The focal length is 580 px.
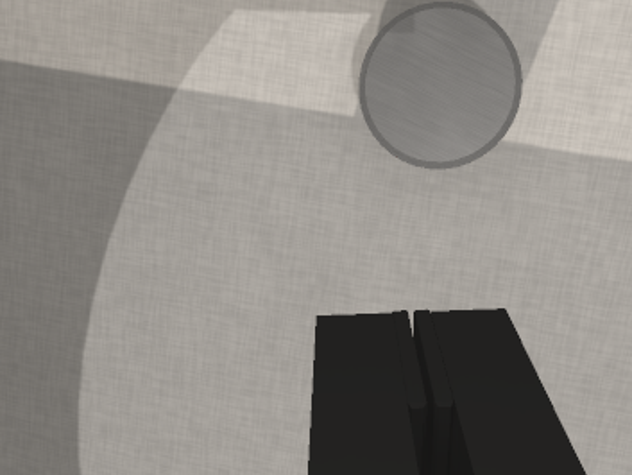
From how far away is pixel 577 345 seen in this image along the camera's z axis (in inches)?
13.18

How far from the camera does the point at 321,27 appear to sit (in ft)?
1.121

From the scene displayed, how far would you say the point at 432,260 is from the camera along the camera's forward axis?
0.347 meters

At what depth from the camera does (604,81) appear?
0.312m

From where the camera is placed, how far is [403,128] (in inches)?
12.01

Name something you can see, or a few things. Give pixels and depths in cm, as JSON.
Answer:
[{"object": "can", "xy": [441, 85], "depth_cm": 29.8}]

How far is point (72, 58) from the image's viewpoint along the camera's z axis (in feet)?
1.238

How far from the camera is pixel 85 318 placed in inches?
15.83

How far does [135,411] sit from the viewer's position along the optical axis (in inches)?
15.93
